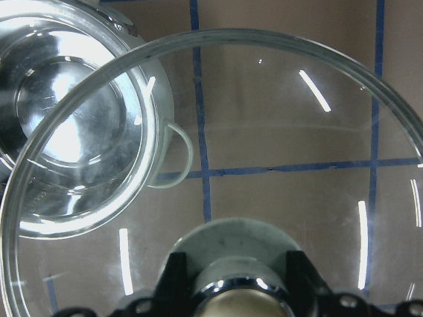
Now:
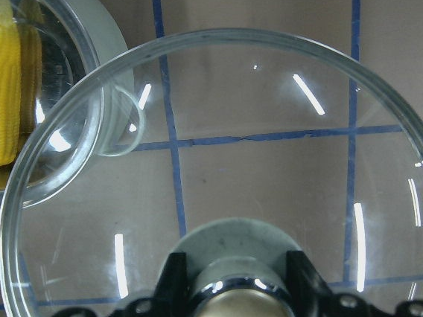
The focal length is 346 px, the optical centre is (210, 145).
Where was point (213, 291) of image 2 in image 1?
moved
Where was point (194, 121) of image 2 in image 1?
[226, 152]
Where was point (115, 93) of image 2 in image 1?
[167, 130]
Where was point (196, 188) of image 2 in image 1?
[226, 216]
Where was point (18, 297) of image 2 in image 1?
moved
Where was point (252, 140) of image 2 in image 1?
[279, 170]
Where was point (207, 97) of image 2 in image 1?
[239, 130]
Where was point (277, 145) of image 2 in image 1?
[303, 175]
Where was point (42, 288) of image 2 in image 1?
hidden
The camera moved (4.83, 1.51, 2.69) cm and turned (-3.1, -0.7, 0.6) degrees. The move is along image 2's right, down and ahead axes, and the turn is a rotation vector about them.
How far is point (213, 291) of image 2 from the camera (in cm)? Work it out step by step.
Same point in image 1: it moved, so can't triangulate
Estimated depth ~ 12.4 cm
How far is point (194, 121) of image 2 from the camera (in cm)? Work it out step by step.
Same point in image 1: (226, 152)
Lens distortion: small
With the camera's turn undone = (226, 152) rotated by (3.1, 0.7, -0.6) degrees = (230, 133)
Parallax in x = 230 - 194 = 36 px
Pixels from centre = 230 - 210 = 20 px
Depth = (focal length * move right - pixels from centre * move ahead) / parallax = (346 * 4.83 - 20 * 2.69) / 36 = (1671.18 - 53.8) / 36 = 1617.38 / 36 = 44.9 cm
